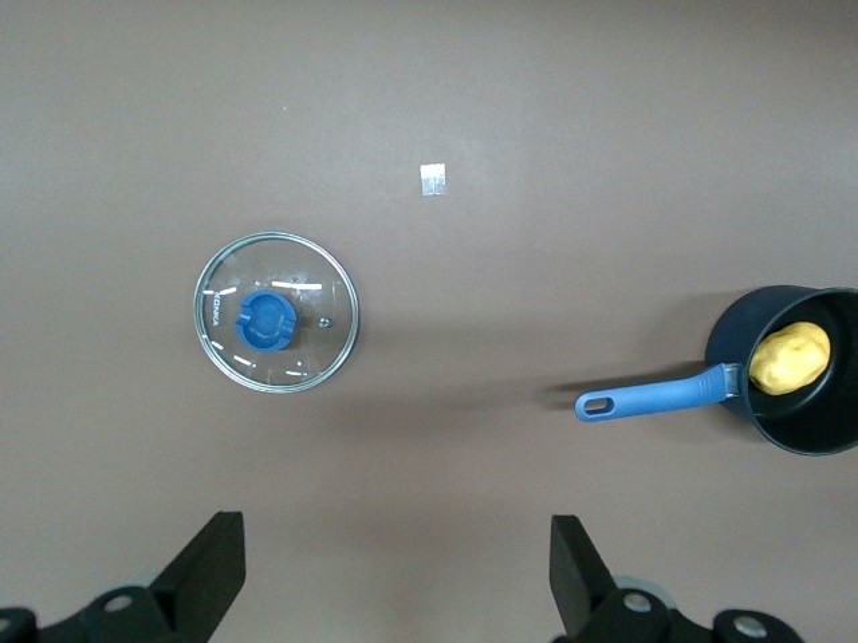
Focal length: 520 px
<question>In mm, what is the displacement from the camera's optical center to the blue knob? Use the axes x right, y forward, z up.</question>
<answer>(-166, 516, 5)</answer>
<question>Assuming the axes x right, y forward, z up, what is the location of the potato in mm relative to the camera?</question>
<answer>(357, 513, -31)</answer>
